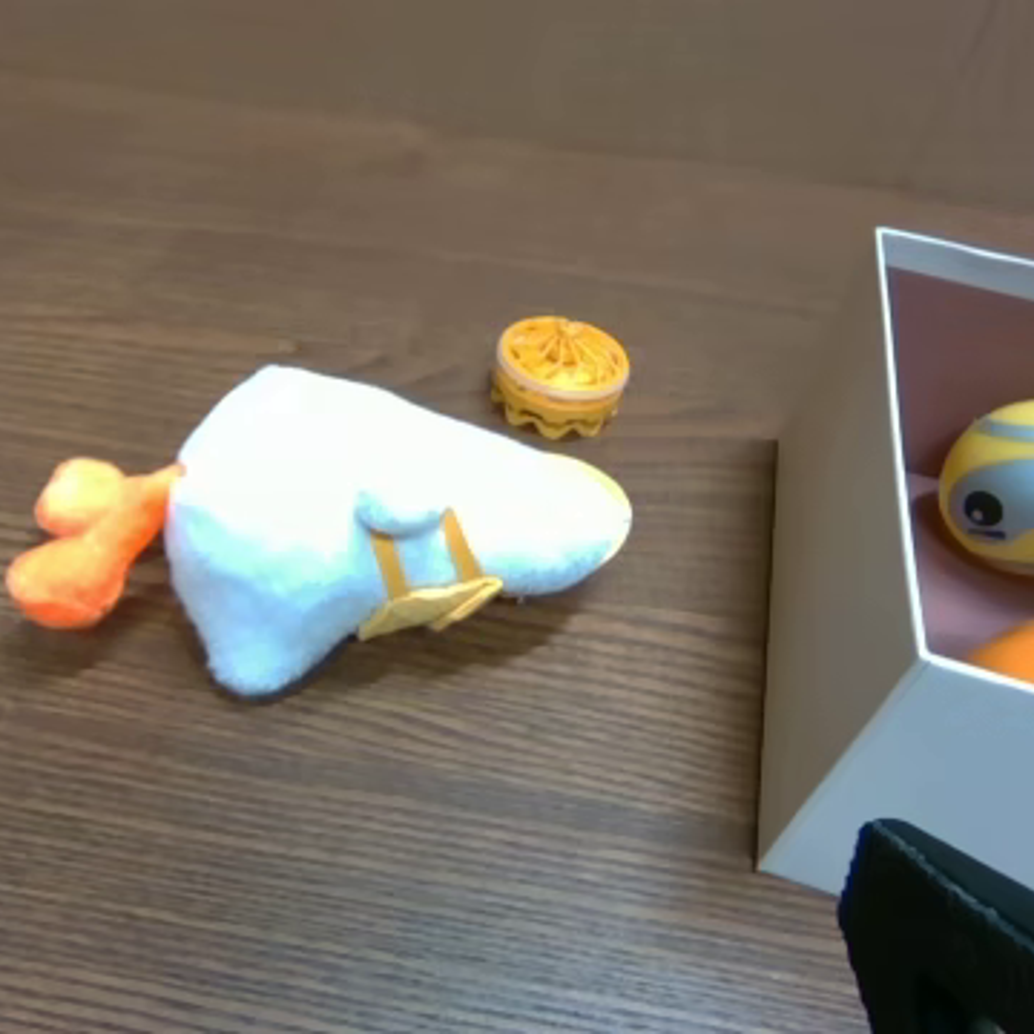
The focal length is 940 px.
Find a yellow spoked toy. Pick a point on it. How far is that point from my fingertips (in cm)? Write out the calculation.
Where the fingertips would meet: at (388, 850), depth: about 9.5 cm
Yellow spoked toy: at (561, 363), depth: about 35.9 cm
Ahead = object depth - fingertip depth = 35.9 - 9.5 = 26.4 cm
Right of the fingertips: about 6.4 cm
Down from the fingertips: about -9.4 cm
Total distance = sqrt(ahead^2 + right^2 + down^2) = sqrt(26.4^2 + 6.4^2 + (-9.4)^2) = 28.7 cm
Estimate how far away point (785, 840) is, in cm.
23.0
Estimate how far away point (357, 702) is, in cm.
26.9
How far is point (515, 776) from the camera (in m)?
0.26
